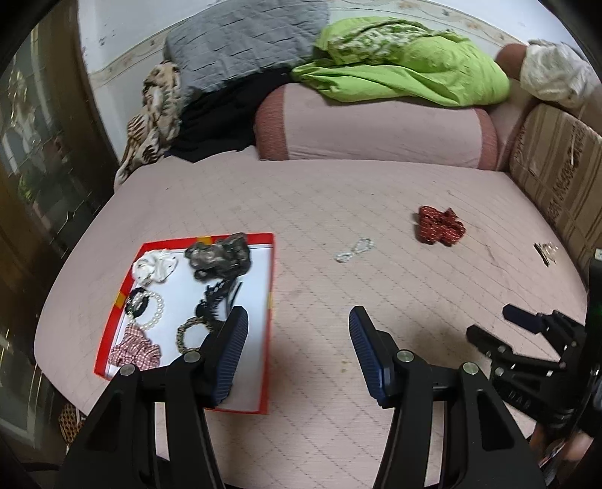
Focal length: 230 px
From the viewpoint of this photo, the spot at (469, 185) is 19 inches away.
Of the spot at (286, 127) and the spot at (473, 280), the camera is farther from the spot at (286, 127).
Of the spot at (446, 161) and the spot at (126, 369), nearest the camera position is the spot at (126, 369).
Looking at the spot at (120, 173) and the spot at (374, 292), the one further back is the spot at (120, 173).
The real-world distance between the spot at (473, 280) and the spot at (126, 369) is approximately 17 inches.
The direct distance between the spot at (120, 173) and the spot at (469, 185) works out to 46 inches.
